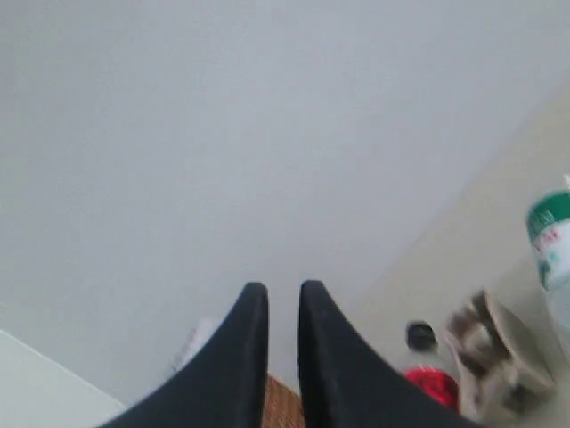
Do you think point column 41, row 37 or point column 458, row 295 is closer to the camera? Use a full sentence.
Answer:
From the camera's viewpoint, the closer of point column 41, row 37 and point column 458, row 295 is point column 458, row 295.
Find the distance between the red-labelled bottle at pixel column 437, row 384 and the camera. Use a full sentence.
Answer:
Looking through the camera, the red-labelled bottle at pixel column 437, row 384 is about 16 inches away.
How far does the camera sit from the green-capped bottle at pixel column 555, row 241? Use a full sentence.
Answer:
Along the camera's viewing axis, the green-capped bottle at pixel column 555, row 241 is 13 inches out.
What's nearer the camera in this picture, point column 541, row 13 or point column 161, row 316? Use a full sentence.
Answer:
Weighing point column 541, row 13 against point column 161, row 316 for camera distance, the nearer is point column 541, row 13.
